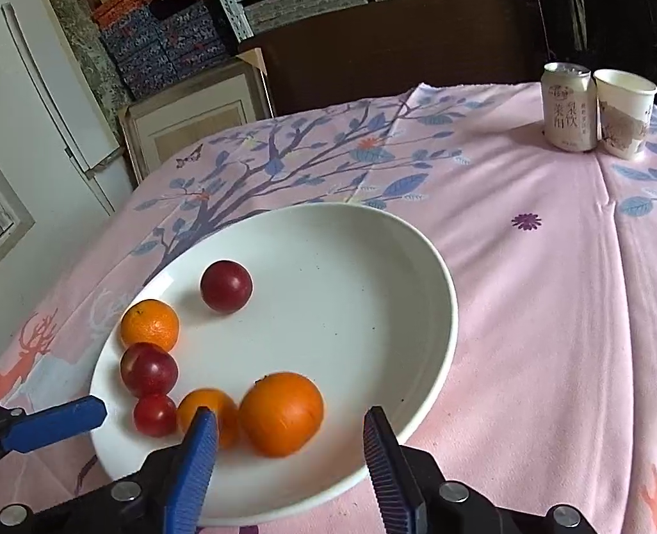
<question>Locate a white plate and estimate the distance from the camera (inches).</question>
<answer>(353, 265), 12 inches</answer>
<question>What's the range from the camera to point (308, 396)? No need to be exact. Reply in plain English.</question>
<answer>From the look of it, point (308, 396) is 7 inches from the camera.</answer>
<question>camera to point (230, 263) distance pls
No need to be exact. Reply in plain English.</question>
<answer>From the viewpoint of this photo, point (230, 263) is 11 inches away.</answer>
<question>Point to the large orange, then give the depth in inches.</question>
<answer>(282, 413), 7 inches</answer>
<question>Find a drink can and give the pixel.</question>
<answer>(568, 104)</answer>
